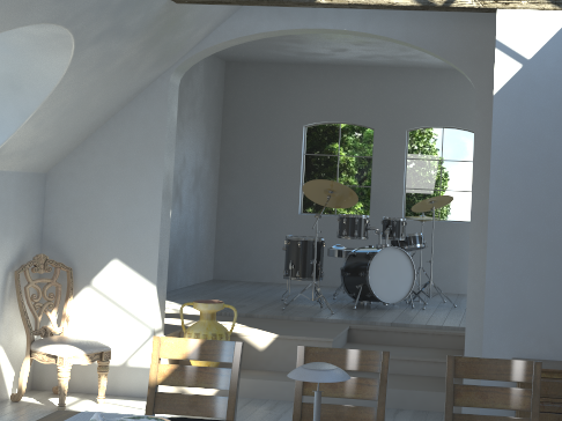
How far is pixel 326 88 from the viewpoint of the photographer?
13.7m

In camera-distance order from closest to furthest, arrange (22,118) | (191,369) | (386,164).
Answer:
(191,369), (22,118), (386,164)

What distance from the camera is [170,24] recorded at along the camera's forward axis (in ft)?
25.8

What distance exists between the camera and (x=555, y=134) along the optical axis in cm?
680

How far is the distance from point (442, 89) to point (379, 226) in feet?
6.50

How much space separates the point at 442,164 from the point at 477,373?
28.3ft

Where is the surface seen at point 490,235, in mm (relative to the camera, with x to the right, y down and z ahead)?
(1428, 173, 6911)

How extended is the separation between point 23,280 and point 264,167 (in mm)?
5601

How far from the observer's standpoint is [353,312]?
10.8 meters

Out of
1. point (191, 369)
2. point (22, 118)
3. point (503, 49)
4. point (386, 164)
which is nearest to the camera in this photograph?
point (191, 369)

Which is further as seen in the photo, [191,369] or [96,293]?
[96,293]

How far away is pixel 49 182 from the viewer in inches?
353

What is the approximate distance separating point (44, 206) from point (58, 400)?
1.62 m

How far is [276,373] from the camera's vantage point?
9.20 meters

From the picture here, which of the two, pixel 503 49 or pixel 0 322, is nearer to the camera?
pixel 503 49

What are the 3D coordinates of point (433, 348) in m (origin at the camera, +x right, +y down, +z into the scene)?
(1.46, 1.32, 9.83)

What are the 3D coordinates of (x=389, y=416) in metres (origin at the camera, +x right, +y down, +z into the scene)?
(0.87, 1.65, 8.29)

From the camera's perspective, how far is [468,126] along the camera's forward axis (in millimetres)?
13252

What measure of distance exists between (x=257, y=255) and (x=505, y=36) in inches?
295

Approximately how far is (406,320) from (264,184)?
162 inches

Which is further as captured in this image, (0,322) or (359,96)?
(359,96)

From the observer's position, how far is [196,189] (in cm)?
1306

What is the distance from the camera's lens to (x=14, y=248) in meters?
8.51
